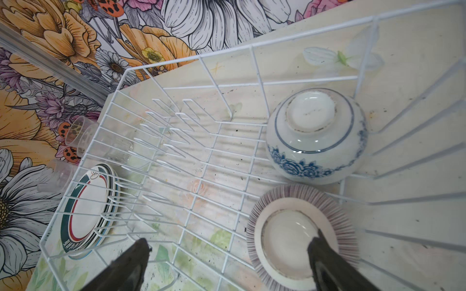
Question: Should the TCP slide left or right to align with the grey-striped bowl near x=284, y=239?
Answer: right

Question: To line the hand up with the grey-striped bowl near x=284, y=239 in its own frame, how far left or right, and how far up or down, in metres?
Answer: right by 0.049 m, down by 0.034 m

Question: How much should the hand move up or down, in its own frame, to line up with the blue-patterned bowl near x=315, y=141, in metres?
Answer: up by 0.027 m

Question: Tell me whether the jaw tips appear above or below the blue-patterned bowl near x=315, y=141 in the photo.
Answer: below

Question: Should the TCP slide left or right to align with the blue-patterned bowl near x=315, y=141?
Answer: right

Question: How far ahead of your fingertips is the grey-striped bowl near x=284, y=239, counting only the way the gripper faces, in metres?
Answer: 0.030 m

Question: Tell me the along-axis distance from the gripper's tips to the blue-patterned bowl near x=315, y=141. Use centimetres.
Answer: 8.3 cm

